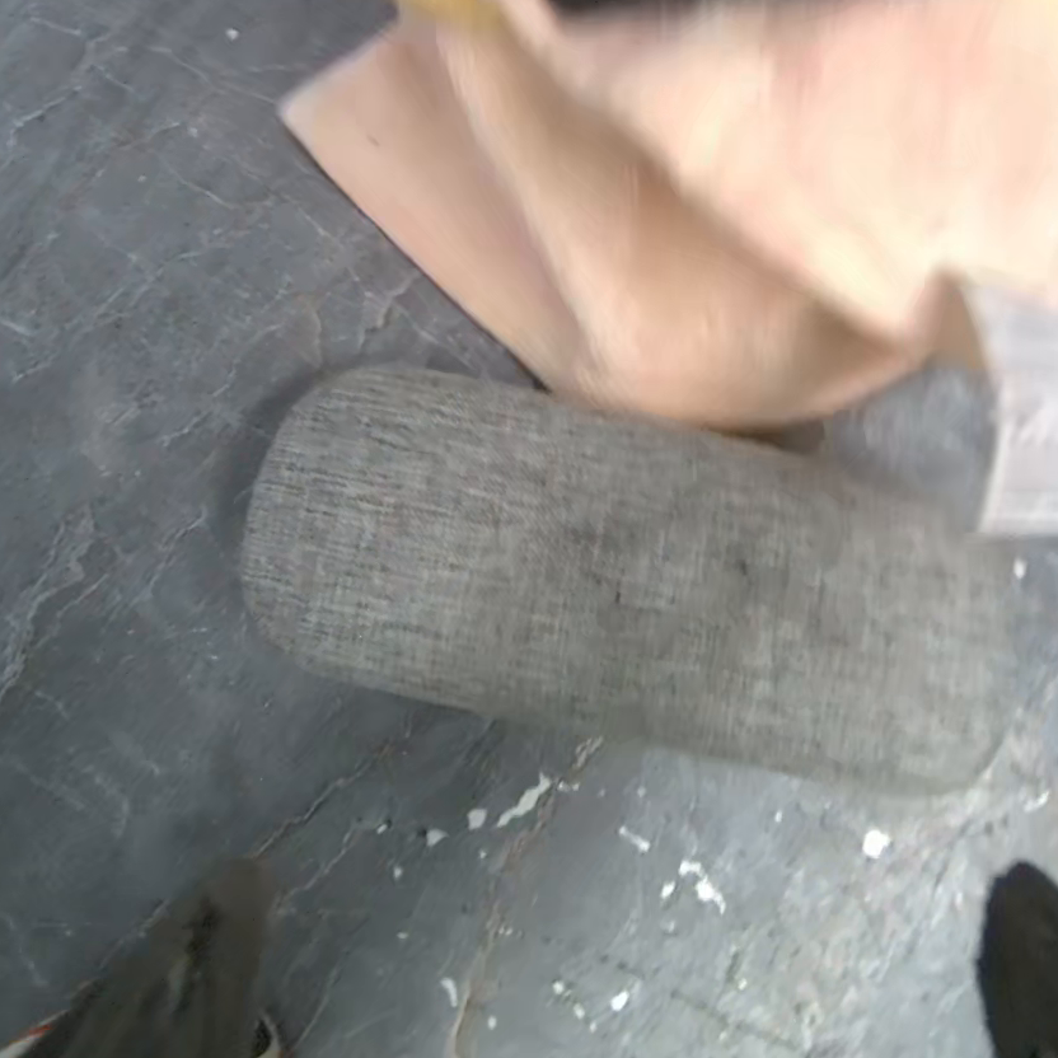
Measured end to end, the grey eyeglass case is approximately 16 cm.
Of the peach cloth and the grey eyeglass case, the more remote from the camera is the grey eyeglass case.
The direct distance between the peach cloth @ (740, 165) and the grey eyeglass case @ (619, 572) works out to 8 cm.
